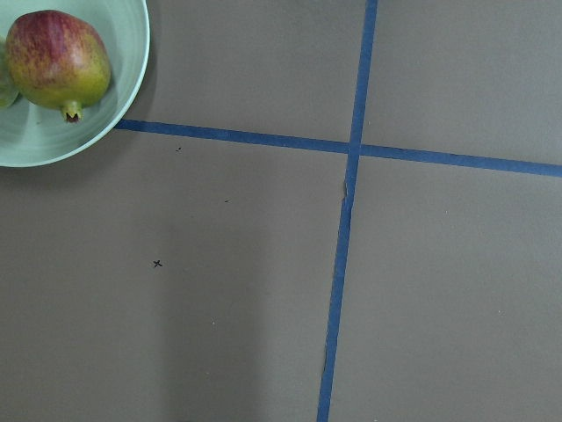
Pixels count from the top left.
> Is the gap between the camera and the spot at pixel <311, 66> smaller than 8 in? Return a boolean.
False
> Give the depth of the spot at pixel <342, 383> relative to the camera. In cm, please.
36.7 cm
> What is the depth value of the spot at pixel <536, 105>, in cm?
36.4 cm
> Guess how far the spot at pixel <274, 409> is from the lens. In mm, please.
369 mm
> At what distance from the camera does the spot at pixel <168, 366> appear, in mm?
373 mm
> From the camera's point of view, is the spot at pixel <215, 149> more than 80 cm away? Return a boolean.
False
